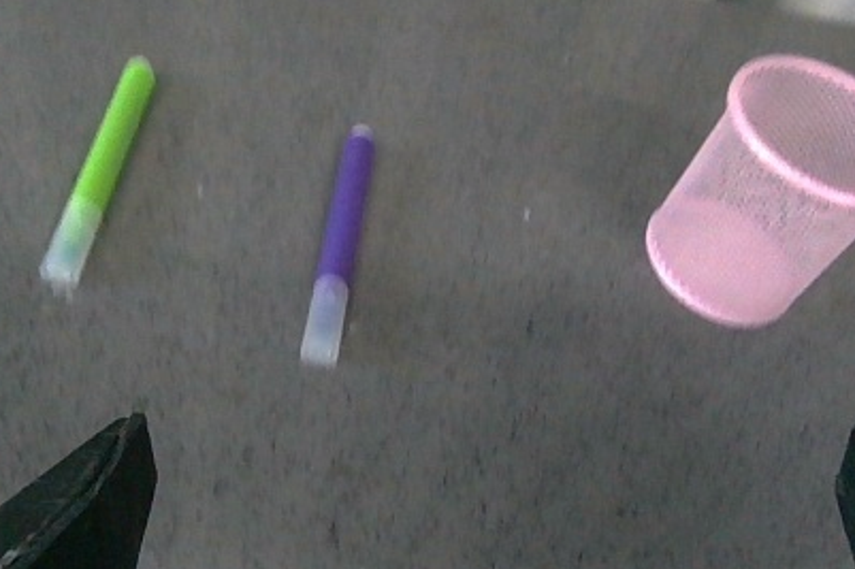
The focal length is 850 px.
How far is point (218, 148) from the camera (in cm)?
41.7
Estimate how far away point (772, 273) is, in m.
0.384
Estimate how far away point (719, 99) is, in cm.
53.6
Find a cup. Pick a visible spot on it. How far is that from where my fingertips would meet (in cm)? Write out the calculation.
Where the fingertips would meet: pixel (485, 452), depth ≈ 10.2 cm
Cup: pixel (779, 192), depth ≈ 34.8 cm
Forward = object depth − fingertip depth = 34.8 − 10.2 = 24.6 cm
Right of the fingertips ≈ 14.2 cm
Down from the fingertips ≈ -5.5 cm
Straight-line distance = √(forward² + right² + down²) = √(24.6² + 14.2² + (-5.5)²) = 28.9 cm
